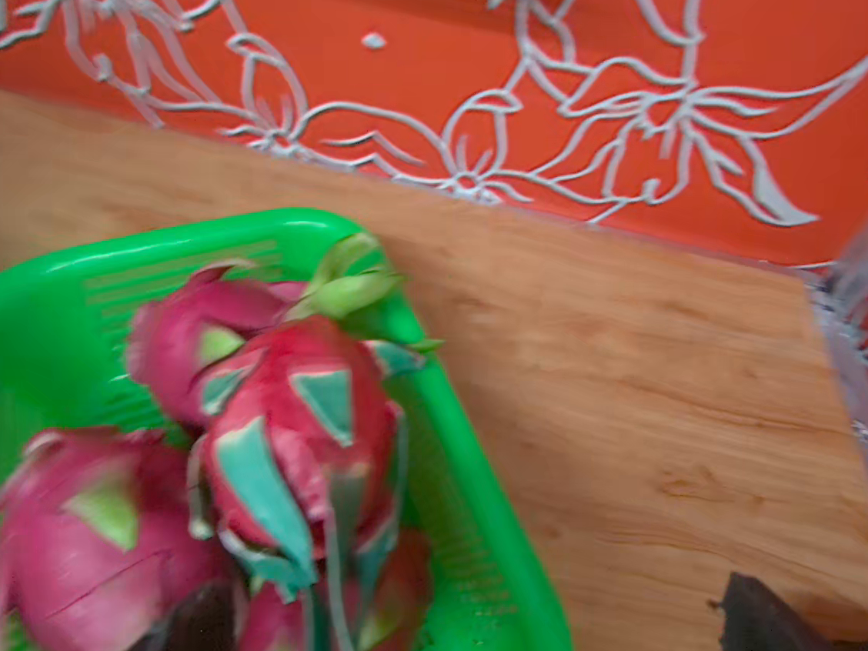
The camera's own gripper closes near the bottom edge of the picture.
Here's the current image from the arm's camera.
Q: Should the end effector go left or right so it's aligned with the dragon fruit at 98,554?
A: left
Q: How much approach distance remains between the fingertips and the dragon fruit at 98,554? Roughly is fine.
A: 0.10 m
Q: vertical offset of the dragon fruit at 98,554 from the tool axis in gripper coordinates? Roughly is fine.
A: down: 0.11 m
